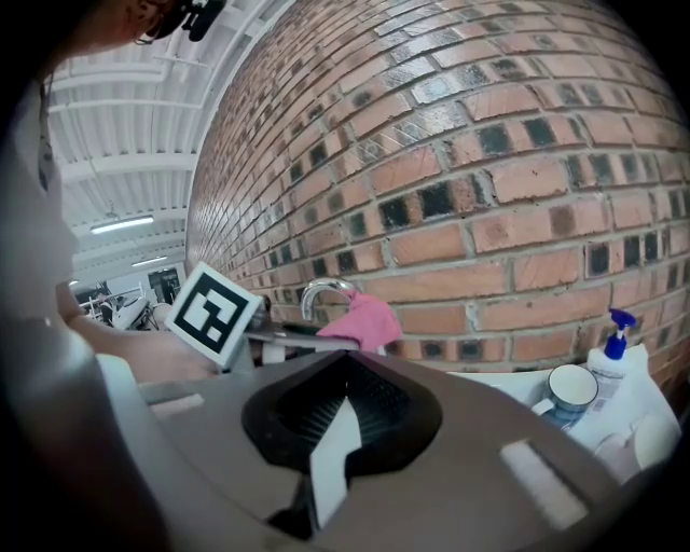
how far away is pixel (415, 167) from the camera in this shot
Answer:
about 209 millimeters
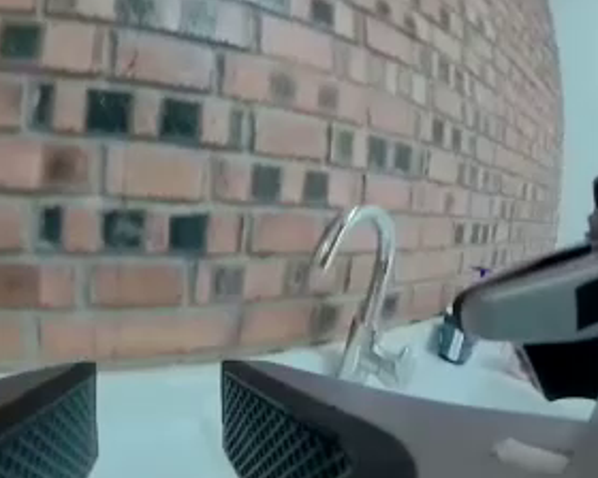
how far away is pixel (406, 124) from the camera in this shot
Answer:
about 554 millimeters
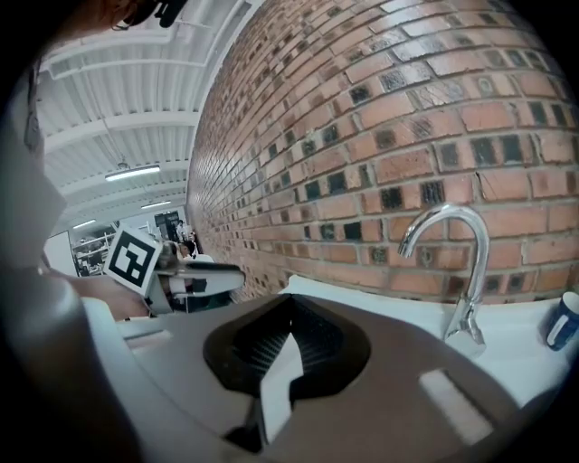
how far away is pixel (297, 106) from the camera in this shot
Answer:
about 328 millimeters
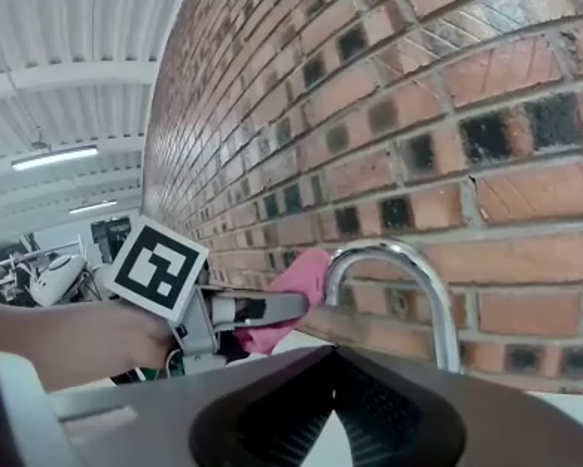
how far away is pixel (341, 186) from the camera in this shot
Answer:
about 313 millimeters
